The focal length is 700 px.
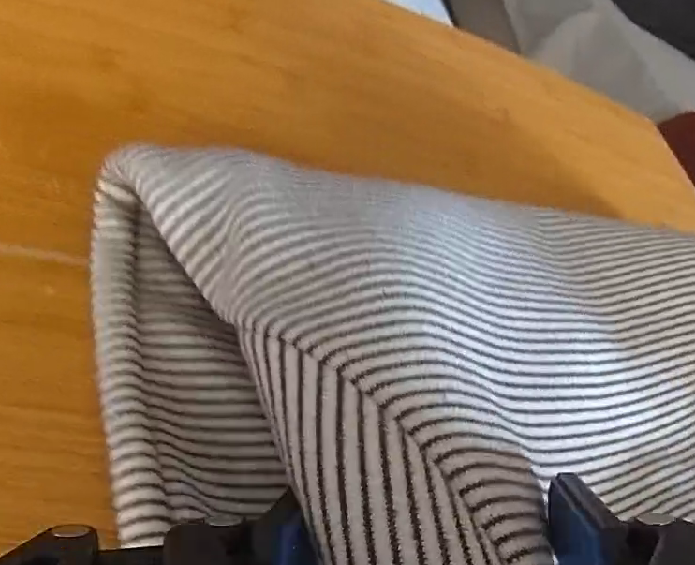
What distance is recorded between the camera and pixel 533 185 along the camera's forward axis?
1.203ft

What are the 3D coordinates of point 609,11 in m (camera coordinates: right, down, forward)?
(0.501, -0.544, 1.250)

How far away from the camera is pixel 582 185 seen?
397 mm

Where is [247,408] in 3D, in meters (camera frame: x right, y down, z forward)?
(-0.023, 0.028, 0.156)

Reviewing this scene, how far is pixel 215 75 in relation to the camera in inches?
11.65

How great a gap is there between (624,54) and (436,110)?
0.966m

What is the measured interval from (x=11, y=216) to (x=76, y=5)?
135mm

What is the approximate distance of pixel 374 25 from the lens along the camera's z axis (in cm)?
40.2

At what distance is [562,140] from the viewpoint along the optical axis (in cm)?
42.9

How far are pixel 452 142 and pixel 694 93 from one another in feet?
3.132

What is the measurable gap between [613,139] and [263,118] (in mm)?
297

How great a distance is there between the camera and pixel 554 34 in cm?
131.4

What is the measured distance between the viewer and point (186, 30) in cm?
30.9

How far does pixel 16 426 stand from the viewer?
16.3cm

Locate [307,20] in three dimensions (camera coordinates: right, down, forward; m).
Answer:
(-0.025, -0.144, 0.370)

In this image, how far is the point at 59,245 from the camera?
0.667 feet
